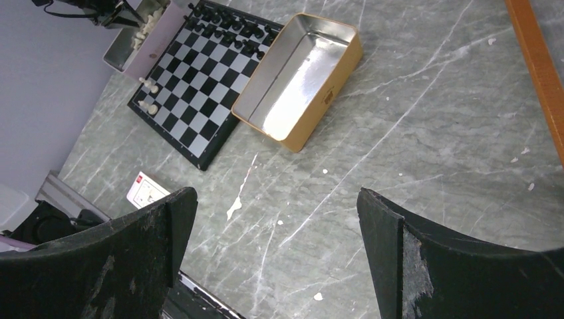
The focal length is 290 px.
Now find how far pixel (38, 226) is from pixel (271, 121). [centimeters] Tell me briefly.
Answer:
About 38.0 centimetres, straight-line.
Give me the depth of pixel (382, 191). [centimeters] Tell me briefly.
Answer:
Depth: 35.9 centimetres.
So how much further back is pixel (107, 67) than pixel (271, 121), then, in centimeters? Tell me briefly.
Answer:
Depth difference is 26.1 centimetres.
Could you estimate how far pixel (339, 30) is from the camera, in centimeters? Tell me briefly.
Answer:
About 42.2 centimetres.
What is the distance between the camera and pixel (38, 226), in centimeters? Tell me briefly.
Answer:
I'd say 42.3 centimetres.
For this image, determine the depth of pixel (153, 119). [centimeters] Tell me briefly.
Answer:
Somewhere near 56.1 centimetres.
Estimate the distance between the camera and pixel (117, 111). [centimeters] Tell me briefly.
Answer:
Close to 65.1 centimetres.
